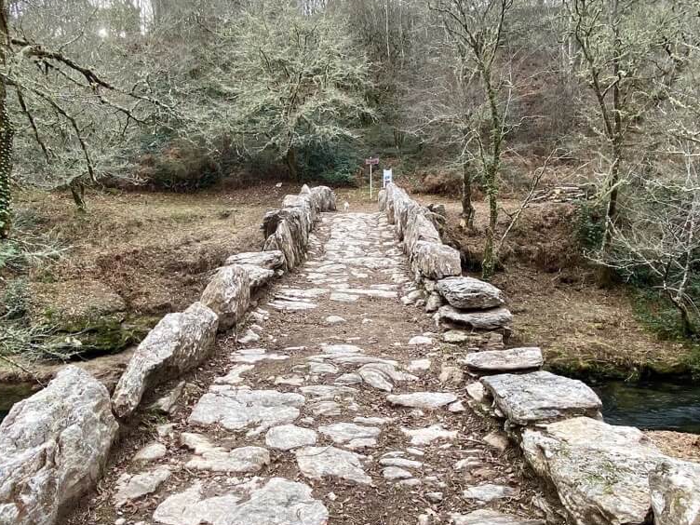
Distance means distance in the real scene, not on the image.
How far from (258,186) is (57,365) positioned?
11.6 meters

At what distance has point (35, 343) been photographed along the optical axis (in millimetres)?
7006

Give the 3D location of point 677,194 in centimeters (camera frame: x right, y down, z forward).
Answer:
(657, -128, 1105)

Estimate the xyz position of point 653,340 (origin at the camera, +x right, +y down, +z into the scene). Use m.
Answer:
(6.49, 1.74, 11.41)

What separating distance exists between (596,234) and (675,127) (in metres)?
5.99

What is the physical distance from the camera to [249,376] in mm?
4019

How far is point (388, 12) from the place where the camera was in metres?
23.0

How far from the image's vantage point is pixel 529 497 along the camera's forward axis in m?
2.52

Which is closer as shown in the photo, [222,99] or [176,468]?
[176,468]

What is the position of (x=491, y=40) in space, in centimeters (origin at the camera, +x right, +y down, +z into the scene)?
(271, -413, 1078)

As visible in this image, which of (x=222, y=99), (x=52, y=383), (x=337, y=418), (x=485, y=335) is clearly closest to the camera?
(x=52, y=383)

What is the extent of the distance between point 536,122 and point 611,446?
53.4 feet

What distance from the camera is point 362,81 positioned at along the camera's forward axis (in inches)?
784

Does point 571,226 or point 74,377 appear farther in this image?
point 571,226

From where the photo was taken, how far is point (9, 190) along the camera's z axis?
597cm

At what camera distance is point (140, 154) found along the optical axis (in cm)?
1888

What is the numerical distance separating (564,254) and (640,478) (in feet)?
41.9

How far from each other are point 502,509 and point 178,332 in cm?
244

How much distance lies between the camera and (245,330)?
497cm

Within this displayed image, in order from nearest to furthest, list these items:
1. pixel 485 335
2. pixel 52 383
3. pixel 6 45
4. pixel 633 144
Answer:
1. pixel 52 383
2. pixel 485 335
3. pixel 6 45
4. pixel 633 144

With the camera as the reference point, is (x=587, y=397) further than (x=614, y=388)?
No

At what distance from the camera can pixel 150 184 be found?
804 inches

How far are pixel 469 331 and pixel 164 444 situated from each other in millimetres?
2775
